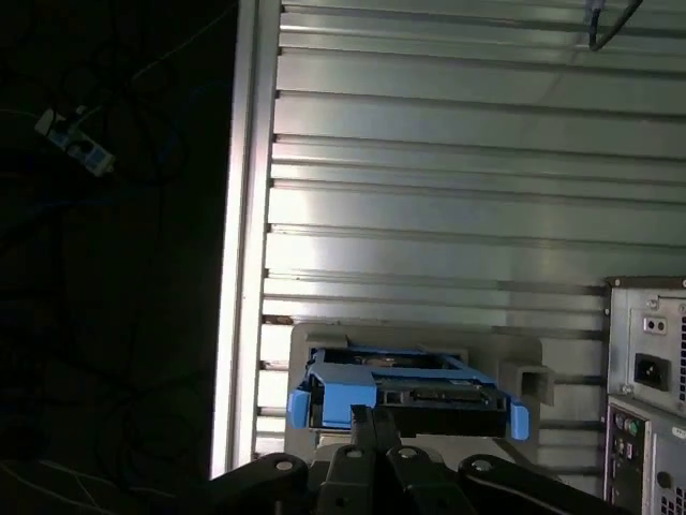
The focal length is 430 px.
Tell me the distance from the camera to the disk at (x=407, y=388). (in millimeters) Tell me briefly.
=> Close to 218 millimeters.
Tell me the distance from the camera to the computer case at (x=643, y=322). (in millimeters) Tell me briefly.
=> Close to 342 millimeters.
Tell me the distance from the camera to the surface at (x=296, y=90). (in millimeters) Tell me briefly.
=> Close to 375 millimeters.
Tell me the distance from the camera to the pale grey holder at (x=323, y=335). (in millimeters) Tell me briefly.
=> Close to 352 millimeters.
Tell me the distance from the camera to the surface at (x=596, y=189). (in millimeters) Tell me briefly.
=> Close to 377 millimeters.
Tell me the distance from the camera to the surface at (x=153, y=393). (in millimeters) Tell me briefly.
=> Close to 1179 millimeters.
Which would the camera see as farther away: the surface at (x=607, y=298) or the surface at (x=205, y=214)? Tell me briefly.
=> That's the surface at (x=205, y=214).
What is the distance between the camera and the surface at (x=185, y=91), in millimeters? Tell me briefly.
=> About 1206 millimeters from the camera.
